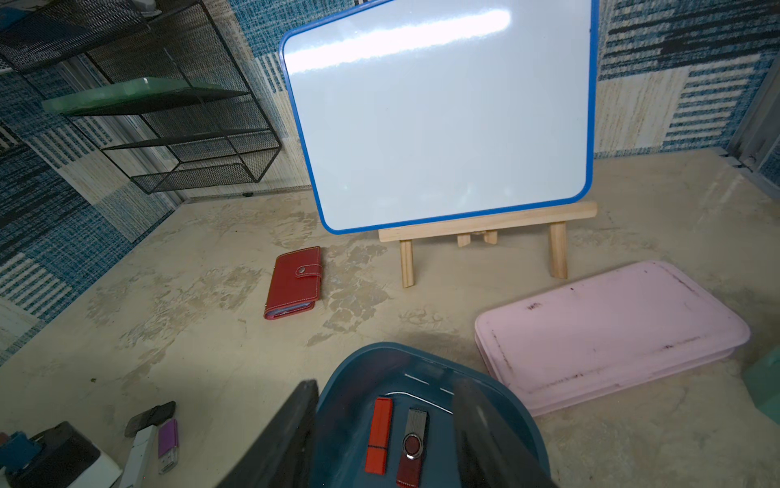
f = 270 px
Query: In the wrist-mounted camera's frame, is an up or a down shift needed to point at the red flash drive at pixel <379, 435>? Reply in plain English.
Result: Seen from the hand camera, aiming at the red flash drive at pixel <379, 435> calls for a shift down.
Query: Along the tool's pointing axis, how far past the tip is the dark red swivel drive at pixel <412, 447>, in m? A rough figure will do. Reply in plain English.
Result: Along where the gripper points, the separation between its tips and the dark red swivel drive at pixel <412, 447> is 0.07 meters.
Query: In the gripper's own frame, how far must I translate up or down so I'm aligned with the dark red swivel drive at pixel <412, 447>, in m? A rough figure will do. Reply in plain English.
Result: In the gripper frame, the vertical correction needed to align with the dark red swivel drive at pixel <412, 447> is 0.16 meters down.
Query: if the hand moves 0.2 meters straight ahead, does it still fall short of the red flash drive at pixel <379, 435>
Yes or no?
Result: no
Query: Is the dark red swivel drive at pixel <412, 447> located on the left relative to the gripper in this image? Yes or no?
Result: no
